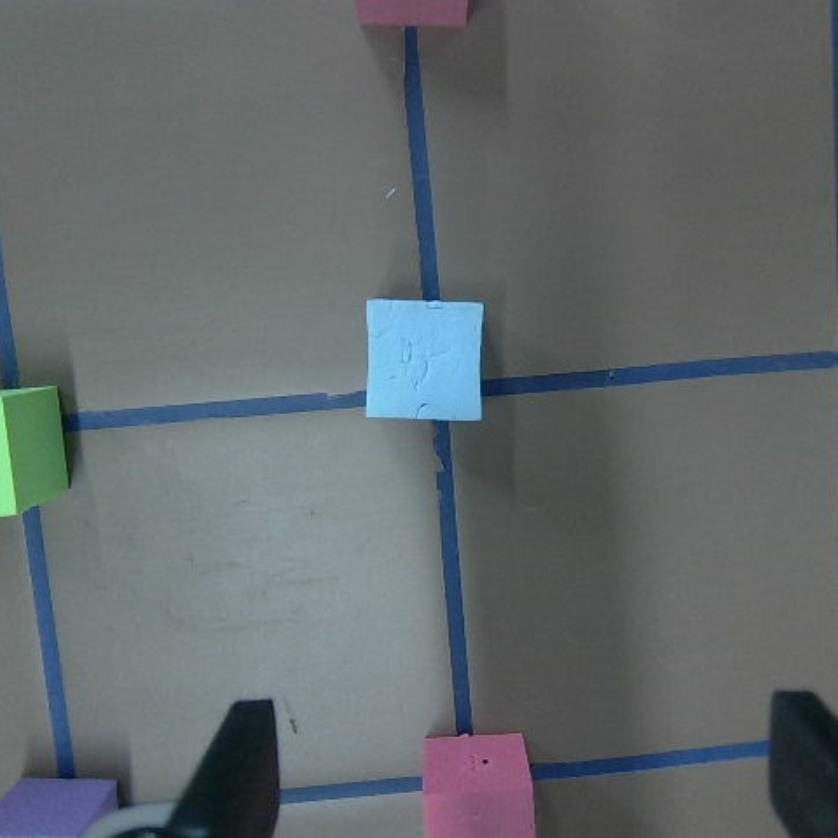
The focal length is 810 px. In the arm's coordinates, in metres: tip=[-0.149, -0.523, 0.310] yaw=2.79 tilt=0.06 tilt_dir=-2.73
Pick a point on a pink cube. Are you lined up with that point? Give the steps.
Pink cube: pixel (475, 776)
Spot straight below the gripper: (458, 480)
Offset right in the image ≈ 0.005 m
Offset up in the image ≈ -0.162 m
Image right, in the arm's axes = (cos(yaw), sin(yaw)) = (cos(2.79), sin(2.79)) = (-0.939, 0.344)
Image up, in the arm's axes = (-sin(yaw), cos(yaw)) = (-0.344, -0.939)
Move = offset right · image right + offset up · image up = 0.005 · (-0.939, 0.344) + (-0.162) · (-0.344, -0.939) = (0.051, 0.154) m
New position = tip + move = (-0.149, -0.523) + (0.051, 0.154) = (-0.098, -0.369) m
Length of the move = √(0.051² + 0.154²) = 0.162 m
Lined up (within 0.02 m)? 0.162 ≥ 0.02, so no
